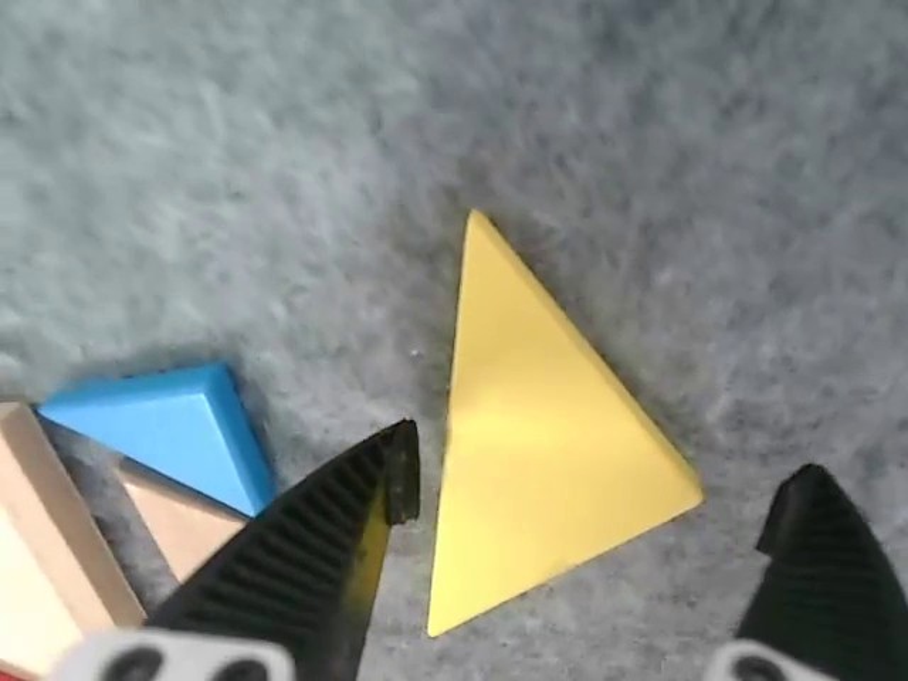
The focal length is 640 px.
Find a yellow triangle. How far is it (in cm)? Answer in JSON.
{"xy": [559, 468], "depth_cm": 12.1}
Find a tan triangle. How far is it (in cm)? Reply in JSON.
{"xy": [190, 528], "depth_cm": 13.2}
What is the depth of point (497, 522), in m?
0.128
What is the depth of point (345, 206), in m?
0.109
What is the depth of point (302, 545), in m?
0.092
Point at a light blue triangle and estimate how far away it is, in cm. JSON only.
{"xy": [178, 422], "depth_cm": 12.0}
